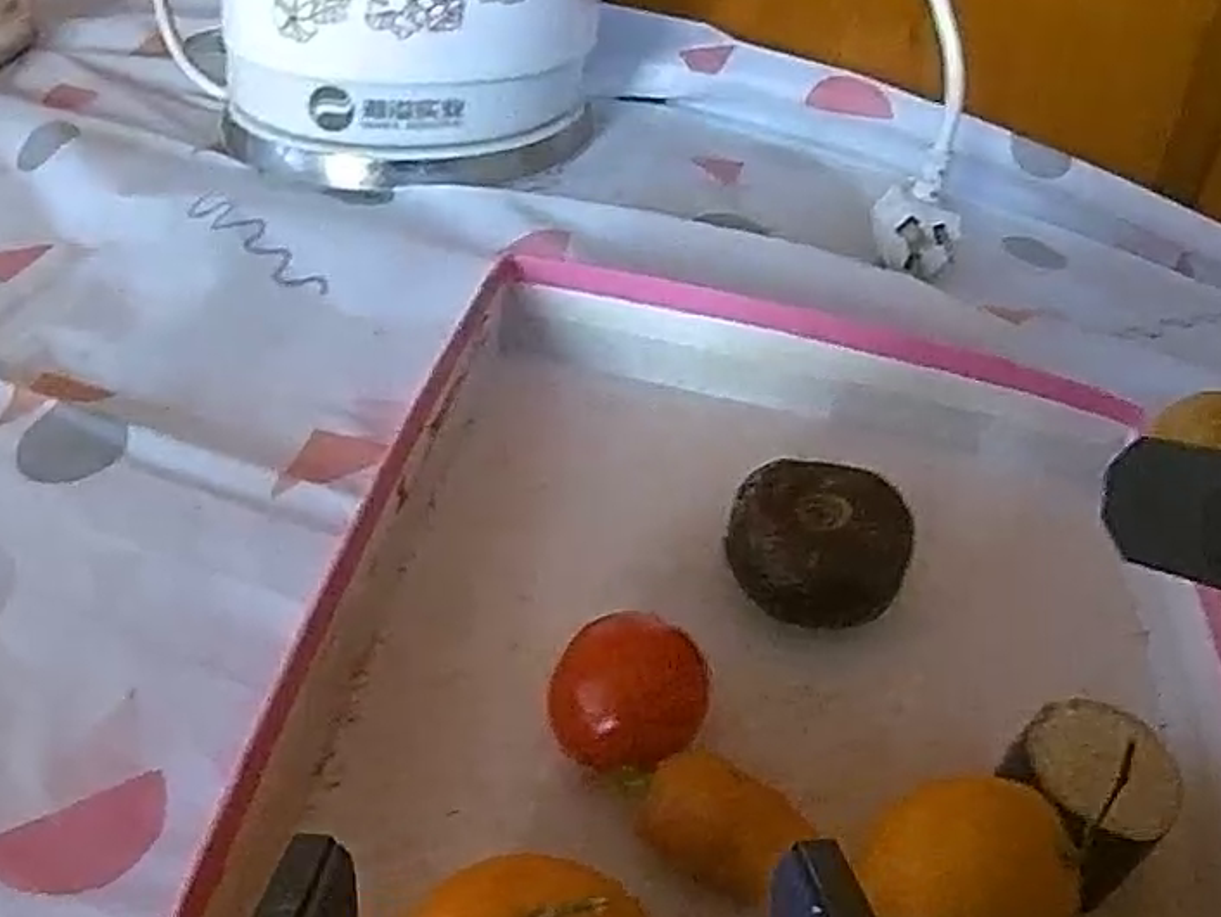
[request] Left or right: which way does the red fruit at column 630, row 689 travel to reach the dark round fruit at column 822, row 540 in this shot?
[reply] right
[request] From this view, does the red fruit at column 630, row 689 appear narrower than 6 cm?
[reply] yes
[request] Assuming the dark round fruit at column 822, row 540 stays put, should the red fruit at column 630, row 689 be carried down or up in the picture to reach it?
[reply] up
